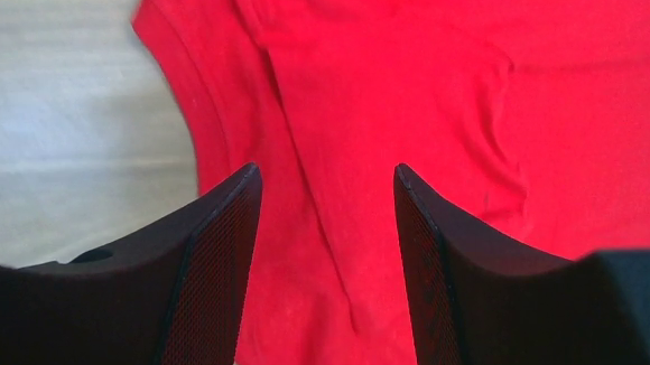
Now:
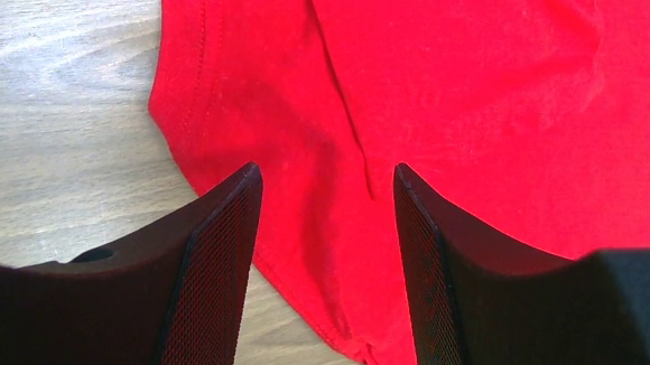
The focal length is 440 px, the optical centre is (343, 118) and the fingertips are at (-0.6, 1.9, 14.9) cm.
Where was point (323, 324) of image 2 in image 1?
out of view
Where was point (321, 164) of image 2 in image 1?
[316, 309]
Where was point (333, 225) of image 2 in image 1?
[326, 359]
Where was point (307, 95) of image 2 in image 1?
[305, 256]
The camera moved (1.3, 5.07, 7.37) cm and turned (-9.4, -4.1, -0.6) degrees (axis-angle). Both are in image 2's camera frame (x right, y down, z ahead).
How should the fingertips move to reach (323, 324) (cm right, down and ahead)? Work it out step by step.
In image 1: out of view, so can't triangulate
Depth by eye: about 23.0 cm
Right of the camera = (x - centre x) * depth / focal length = (323 - 343) * 23.0 / 440 = -1.0 cm
Down from the camera = (y - centre y) * depth / focal length = (324 - 118) * 23.0 / 440 = 10.8 cm
Offset = (right, down, depth) - fingertips = (-1.0, 10.8, 23.0) - (-0.6, 1.9, 14.9) = (-0.4, 8.9, 8.1) cm
Is that point where the fingertips would close? no
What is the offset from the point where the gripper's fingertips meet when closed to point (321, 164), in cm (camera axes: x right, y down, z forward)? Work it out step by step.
In image 1: (316, 309)
Lens distortion: small
With the camera's turn undone = (316, 309) rotated by (9.4, 4.1, 0.6) degrees = (347, 228)
Shift in y = 228 - 164 = 64 px
Pixels from centre = 228 - 118 = 110 px
Depth = (focal length * move down - pixels from centre * move ahead) / shift = (440 * 5.07 - 110 * 7.37) / 64 = (2230.8 - 810.7) / 64 = 1420.1 / 64 = 22.2 cm
Right of the camera = (x - centre x) * depth / focal length = (321 - 343) * 22.2 / 440 = -1.1 cm
Down from the camera = (y - centre y) * depth / focal length = (164 - 118) * 22.2 / 440 = 2.3 cm
Offset = (right, down, depth) - fingertips = (-1.1, 2.3, 22.2) - (-0.6, 1.9, 14.9) = (-0.5, 0.4, 7.3) cm
Is that point where the fingertips would close? no
